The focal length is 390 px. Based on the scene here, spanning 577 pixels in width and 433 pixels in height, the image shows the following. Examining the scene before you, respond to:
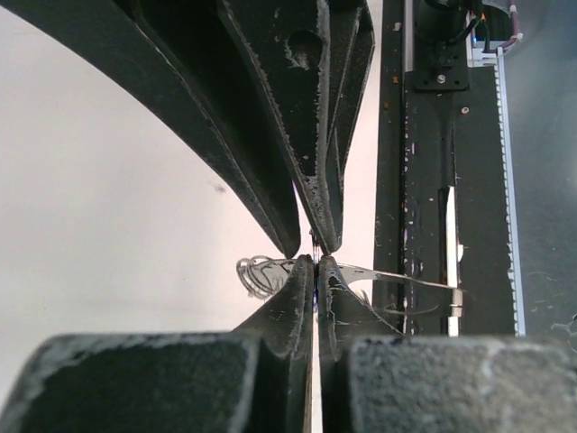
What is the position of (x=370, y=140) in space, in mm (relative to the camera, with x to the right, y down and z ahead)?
(108, -100, 503)

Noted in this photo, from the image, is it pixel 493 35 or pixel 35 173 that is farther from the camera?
pixel 35 173

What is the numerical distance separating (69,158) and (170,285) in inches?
10.07

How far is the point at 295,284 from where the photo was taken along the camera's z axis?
0.361 ft

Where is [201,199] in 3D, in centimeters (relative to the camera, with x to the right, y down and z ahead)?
(-11.3, -2.2, 52.2)

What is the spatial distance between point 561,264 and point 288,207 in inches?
16.03

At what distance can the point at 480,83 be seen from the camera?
1.603 ft

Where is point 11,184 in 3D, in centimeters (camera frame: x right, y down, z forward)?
(-39.7, -4.6, 58.9)

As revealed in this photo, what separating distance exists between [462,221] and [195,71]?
1.371 feet

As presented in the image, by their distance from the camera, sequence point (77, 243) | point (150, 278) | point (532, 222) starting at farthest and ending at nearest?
point (77, 243) → point (150, 278) → point (532, 222)

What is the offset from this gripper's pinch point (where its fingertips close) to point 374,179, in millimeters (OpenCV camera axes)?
(98, -66, 335)

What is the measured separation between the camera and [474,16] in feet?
1.669

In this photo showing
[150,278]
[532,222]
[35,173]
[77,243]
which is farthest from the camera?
[35,173]

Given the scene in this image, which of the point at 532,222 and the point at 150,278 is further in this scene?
the point at 150,278

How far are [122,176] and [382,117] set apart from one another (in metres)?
0.368

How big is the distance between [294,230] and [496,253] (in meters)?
0.368

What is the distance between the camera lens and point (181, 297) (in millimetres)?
486

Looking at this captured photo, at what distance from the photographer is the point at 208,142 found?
0.346ft

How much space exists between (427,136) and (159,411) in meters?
0.503

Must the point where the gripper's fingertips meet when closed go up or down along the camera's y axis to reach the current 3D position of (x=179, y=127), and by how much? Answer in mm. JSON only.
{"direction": "up", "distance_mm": 41}

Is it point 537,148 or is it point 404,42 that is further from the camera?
point 404,42

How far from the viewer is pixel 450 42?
50.3 cm

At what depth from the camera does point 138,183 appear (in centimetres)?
54.9

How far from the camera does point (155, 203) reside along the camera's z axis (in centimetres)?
53.4

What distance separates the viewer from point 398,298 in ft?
1.430

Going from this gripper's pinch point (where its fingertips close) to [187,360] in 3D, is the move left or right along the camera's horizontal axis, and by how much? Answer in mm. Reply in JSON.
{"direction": "left", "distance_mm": 20}

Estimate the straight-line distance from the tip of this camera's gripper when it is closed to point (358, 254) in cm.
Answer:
32.1
